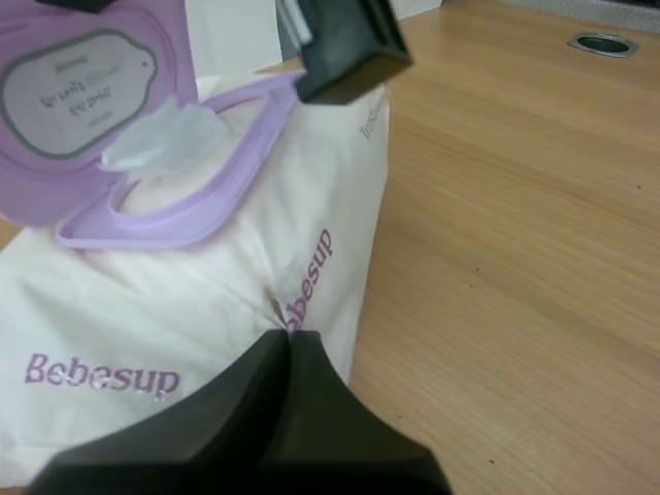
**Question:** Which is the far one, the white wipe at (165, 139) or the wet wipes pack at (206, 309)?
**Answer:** white wipe

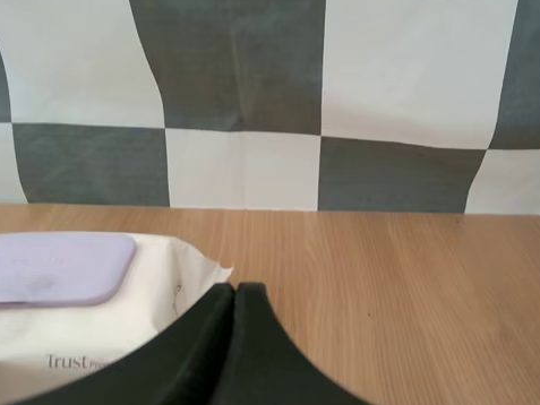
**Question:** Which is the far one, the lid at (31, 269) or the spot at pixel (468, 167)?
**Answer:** spot at pixel (468, 167)

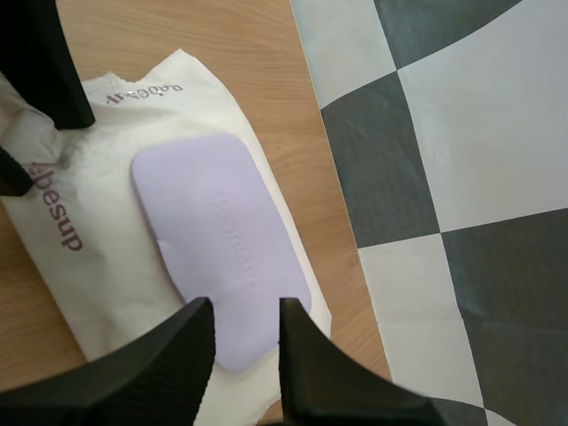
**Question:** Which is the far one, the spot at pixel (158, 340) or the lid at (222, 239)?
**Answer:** lid at (222, 239)

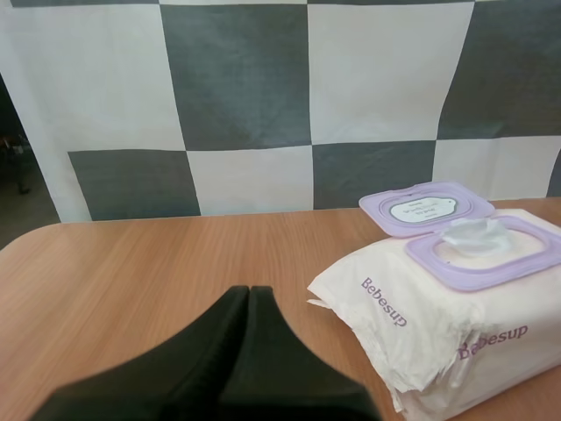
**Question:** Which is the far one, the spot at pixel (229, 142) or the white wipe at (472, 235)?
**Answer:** spot at pixel (229, 142)

